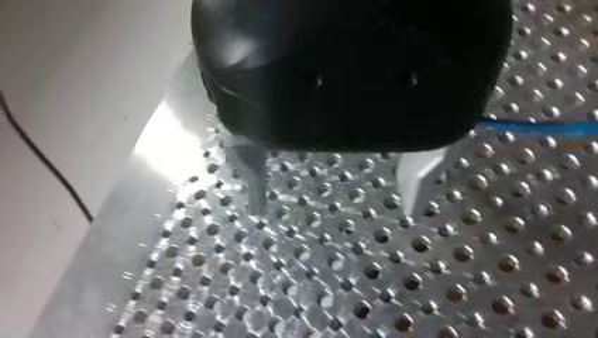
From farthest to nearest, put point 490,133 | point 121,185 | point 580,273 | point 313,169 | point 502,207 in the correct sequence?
1. point 121,185
2. point 313,169
3. point 490,133
4. point 502,207
5. point 580,273

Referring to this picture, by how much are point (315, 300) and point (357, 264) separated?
0.03m

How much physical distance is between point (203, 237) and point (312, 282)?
0.245ft

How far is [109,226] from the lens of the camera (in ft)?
0.92

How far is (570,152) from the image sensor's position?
21.4 cm

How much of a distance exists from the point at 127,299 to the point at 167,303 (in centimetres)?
2.7

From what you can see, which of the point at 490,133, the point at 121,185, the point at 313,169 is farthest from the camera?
the point at 121,185

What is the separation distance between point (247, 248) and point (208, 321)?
0.04 metres

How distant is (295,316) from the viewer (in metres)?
0.21

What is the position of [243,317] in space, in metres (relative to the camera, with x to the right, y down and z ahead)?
(-0.031, 0.070, 0.222)

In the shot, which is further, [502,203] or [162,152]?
[162,152]

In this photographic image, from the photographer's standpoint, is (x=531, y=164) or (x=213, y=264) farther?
(x=213, y=264)

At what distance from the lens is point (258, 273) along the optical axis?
23.3cm

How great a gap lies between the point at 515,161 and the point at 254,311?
15.5 centimetres

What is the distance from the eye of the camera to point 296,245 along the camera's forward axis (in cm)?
23.4

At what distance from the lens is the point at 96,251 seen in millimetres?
275

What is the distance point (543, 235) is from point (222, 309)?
0.535 feet

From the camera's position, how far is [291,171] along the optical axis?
258 mm

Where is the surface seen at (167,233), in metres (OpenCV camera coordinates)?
(-0.084, 0.031, 0.264)

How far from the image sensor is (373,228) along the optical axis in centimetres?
22.4

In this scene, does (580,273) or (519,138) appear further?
(519,138)

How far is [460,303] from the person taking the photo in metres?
0.20

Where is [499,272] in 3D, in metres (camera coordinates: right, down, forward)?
(0.090, 0.041, 0.197)
